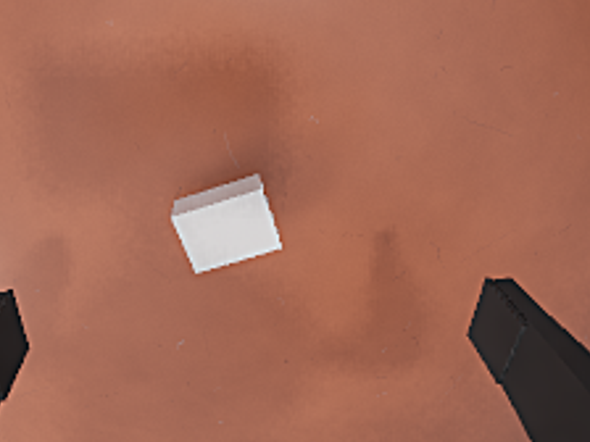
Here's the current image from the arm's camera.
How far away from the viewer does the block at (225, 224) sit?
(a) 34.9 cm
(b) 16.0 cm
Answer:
(b)
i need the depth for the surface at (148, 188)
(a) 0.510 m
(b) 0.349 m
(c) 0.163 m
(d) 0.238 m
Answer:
(c)
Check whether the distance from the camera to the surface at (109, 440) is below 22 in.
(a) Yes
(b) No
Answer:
(a)
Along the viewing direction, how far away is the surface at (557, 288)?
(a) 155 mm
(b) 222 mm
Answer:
(b)
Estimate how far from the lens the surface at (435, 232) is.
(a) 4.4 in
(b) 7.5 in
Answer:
(b)
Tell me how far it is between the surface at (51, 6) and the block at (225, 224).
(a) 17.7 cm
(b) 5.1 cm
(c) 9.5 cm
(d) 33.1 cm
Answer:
(c)
